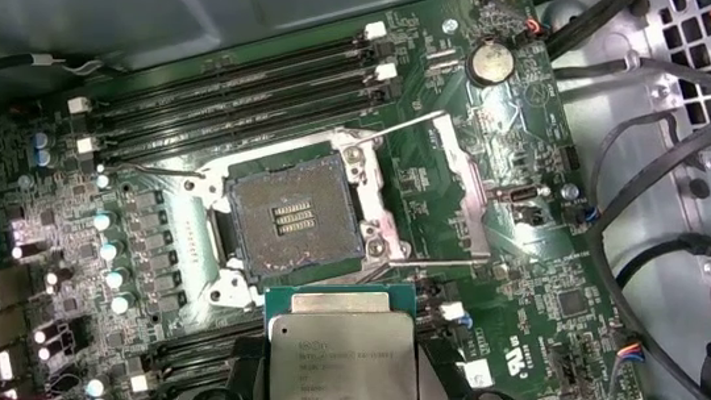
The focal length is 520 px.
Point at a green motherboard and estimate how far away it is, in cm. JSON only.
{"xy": [390, 145], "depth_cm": 26.0}
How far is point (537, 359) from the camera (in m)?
0.25
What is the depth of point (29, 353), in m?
0.26
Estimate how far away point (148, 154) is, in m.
0.26
